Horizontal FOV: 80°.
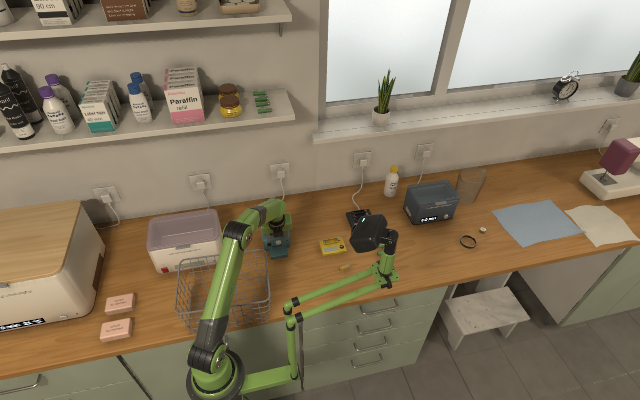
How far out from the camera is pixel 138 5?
0.995 metres

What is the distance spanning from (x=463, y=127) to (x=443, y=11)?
20.34 inches

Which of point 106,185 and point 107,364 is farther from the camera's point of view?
point 106,185

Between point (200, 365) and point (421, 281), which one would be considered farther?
point (421, 281)

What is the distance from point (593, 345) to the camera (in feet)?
7.243

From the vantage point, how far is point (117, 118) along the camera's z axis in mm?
1242

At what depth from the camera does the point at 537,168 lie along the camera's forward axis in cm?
197.8

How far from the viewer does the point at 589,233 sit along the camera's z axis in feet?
5.411

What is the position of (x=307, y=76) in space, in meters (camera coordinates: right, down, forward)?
(-0.047, -0.460, 1.424)

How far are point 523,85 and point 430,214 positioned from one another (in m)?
0.814

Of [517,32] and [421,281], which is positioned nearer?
[421,281]

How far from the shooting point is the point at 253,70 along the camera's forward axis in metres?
1.360

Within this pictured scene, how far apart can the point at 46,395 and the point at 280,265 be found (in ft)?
3.070

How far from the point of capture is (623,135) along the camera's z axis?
6.905 feet

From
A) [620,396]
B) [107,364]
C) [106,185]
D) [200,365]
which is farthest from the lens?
[620,396]

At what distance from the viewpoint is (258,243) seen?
157.9cm

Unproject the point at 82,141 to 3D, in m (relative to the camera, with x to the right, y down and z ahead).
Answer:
(-0.730, -0.180, 1.175)

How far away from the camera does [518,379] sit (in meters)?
2.060

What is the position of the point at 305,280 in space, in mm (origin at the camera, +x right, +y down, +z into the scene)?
(-55, 305, 1451)

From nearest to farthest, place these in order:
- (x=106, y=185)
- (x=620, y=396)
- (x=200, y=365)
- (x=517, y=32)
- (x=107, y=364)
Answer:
(x=200, y=365), (x=107, y=364), (x=106, y=185), (x=517, y=32), (x=620, y=396)

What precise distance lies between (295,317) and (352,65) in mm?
1100

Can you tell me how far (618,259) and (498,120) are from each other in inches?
33.55

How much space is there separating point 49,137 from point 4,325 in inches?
25.21
